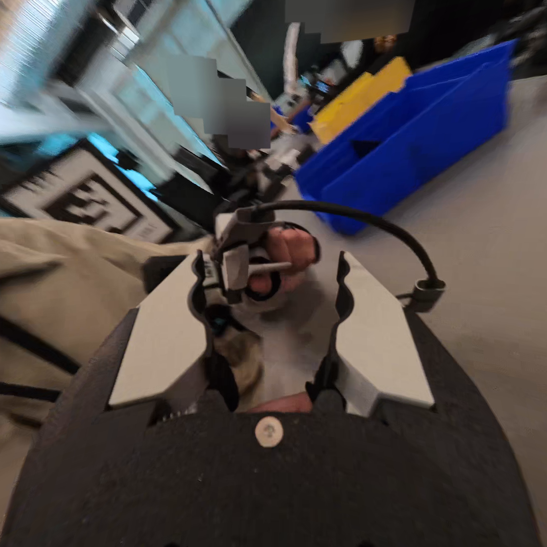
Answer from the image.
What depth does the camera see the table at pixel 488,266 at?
22.2cm.
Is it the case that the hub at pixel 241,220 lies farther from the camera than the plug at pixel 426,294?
Nope.
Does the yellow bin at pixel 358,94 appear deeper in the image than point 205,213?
Nope.
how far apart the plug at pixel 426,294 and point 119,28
520.0cm.
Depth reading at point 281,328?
35.4cm.
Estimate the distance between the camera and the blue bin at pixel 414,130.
31.0cm.
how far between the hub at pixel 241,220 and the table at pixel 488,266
24.8cm.
